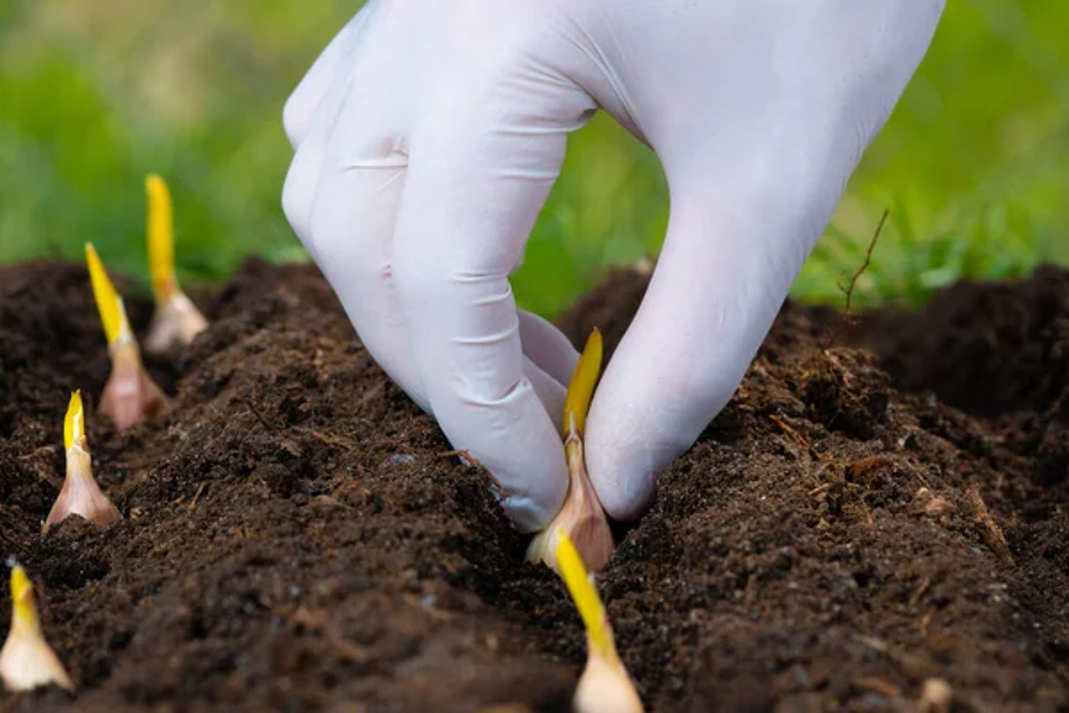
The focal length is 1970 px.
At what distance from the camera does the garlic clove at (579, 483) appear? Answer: ~44.1 cm
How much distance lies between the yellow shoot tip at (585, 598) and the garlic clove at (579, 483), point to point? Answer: ~7.6 cm
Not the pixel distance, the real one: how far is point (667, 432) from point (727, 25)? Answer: ~9.0 cm
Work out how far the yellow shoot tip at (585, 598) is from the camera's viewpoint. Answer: ~36.6 cm
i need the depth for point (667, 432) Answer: ~43.7 cm
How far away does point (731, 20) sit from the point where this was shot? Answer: ~41.6 cm
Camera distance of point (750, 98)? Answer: ~41.9 cm
